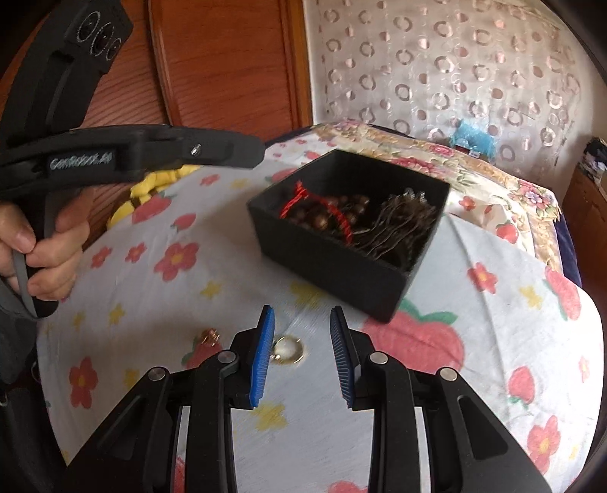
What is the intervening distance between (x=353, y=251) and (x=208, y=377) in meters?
0.095

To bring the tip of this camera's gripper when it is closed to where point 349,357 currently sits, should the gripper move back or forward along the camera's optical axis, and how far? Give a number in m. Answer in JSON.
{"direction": "back", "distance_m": 0.049}

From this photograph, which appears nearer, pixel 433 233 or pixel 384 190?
pixel 433 233

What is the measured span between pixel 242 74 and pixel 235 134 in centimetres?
102.9

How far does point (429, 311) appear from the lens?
15.4 centimetres

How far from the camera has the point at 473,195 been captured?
2.362 ft

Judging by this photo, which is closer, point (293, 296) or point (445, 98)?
point (293, 296)

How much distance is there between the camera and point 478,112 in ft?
3.711

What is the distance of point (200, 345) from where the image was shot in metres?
0.151

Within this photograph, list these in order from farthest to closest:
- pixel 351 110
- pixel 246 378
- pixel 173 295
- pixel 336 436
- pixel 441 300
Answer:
pixel 351 110
pixel 173 295
pixel 441 300
pixel 336 436
pixel 246 378

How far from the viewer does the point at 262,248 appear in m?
0.203

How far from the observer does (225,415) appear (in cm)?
5.2

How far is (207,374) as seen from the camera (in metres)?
0.064

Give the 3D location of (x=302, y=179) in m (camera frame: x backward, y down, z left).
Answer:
(-0.209, -0.070, 0.000)

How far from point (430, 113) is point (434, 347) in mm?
1966

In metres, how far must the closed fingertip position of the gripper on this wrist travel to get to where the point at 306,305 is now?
0.041

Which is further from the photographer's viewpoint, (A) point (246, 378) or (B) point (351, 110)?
(B) point (351, 110)

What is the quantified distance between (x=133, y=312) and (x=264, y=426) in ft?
0.517

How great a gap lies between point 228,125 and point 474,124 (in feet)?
5.736

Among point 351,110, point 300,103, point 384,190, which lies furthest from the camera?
point 351,110

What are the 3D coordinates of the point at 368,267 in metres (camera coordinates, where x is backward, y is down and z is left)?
(-0.125, 0.007, -0.036)

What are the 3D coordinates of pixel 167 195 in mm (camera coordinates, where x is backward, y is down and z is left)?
(-323, -96, 217)

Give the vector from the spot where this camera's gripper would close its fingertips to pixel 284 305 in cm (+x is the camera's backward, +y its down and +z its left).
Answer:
(-4.2, 0.1, 1.5)

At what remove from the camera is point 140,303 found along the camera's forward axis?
0.592ft

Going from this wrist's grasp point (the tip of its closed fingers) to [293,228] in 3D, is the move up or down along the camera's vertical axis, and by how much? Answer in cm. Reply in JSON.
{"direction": "up", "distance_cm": 5.4}

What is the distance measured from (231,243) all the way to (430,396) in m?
0.209

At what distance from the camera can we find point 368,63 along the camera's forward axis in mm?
1372
